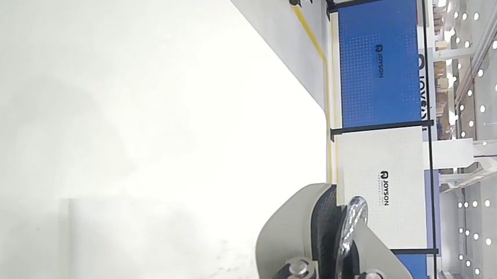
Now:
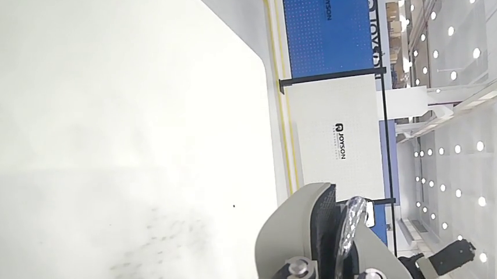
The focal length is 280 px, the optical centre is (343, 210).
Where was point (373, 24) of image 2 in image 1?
[421, 81]
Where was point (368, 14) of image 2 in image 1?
[417, 72]
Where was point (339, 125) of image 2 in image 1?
[384, 173]
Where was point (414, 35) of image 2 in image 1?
[460, 91]
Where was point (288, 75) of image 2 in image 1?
[339, 125]
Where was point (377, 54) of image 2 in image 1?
[425, 108]
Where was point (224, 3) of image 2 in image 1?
[289, 62]
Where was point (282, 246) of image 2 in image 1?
moved
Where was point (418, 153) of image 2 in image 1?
[462, 204]
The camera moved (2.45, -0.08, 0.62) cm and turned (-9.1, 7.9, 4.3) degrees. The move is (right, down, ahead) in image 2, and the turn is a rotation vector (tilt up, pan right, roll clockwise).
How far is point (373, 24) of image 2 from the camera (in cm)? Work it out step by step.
In image 1: (421, 81)
Lens distortion: small
Corrected for the turn = (421, 81) rotated by (9.1, -7.9, -4.3) degrees = (374, 22)
Disparity in y = 22 - 24 = -2 px, too small to triangulate
Depth ≈ 263.5 cm
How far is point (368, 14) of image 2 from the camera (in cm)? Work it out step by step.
In image 1: (417, 72)
Lens distortion: small
Corrected for the turn = (417, 72) rotated by (9.1, -7.9, -4.3) degrees = (369, 12)
Disparity in y = 12 - 14 = -2 px, too small to triangulate
Depth ≈ 258.5 cm
